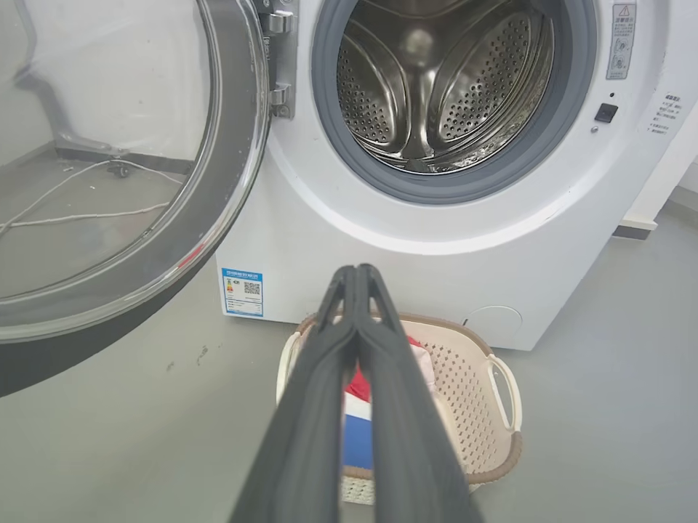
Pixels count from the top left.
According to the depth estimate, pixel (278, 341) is 67cm from the camera.
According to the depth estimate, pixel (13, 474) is 47cm from the camera.
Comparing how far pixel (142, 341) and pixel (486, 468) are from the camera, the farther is pixel (142, 341).
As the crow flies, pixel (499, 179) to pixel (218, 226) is 38cm.
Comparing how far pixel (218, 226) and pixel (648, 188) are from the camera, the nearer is pixel (218, 226).
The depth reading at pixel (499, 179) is 49cm.
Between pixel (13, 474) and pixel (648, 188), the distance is 162cm.
